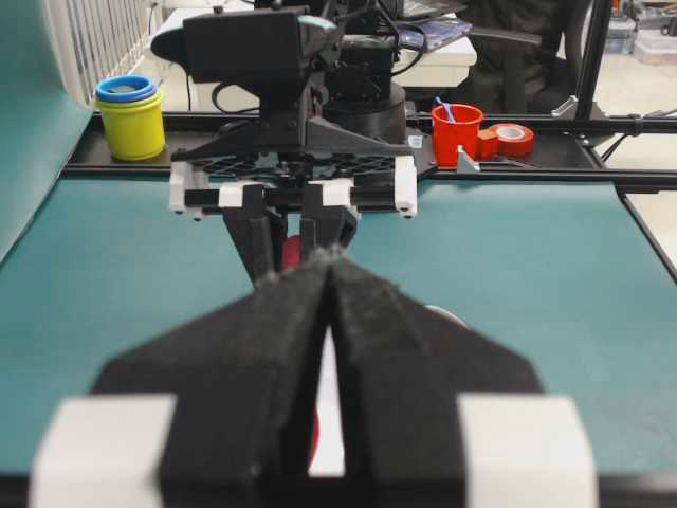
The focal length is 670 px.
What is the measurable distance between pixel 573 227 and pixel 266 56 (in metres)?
0.497

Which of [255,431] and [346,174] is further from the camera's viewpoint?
[346,174]

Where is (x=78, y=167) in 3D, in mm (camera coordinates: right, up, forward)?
(-298, 98, 808)

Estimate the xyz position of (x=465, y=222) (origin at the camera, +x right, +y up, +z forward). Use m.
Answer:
(0.149, 0.029, 0.718)

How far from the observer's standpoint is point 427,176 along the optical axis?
0.797 meters

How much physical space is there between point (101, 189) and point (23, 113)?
116 millimetres

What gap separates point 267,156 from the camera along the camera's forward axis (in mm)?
377

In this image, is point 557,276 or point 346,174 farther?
point 557,276

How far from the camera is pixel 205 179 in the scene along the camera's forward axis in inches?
15.38

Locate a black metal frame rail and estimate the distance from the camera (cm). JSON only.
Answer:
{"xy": [530, 175], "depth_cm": 80.1}

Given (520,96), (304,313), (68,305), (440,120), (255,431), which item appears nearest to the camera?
(255,431)

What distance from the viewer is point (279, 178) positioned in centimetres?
38.7

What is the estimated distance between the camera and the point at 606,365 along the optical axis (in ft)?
1.758

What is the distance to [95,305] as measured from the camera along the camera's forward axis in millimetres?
599

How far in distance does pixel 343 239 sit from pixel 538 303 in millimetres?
292

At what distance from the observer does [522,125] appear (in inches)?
36.76

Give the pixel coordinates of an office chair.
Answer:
[518,53]

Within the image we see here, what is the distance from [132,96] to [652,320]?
61.5 cm

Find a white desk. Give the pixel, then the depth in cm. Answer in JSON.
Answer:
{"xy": [444, 64], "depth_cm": 115.3}

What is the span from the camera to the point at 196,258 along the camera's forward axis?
0.661 metres
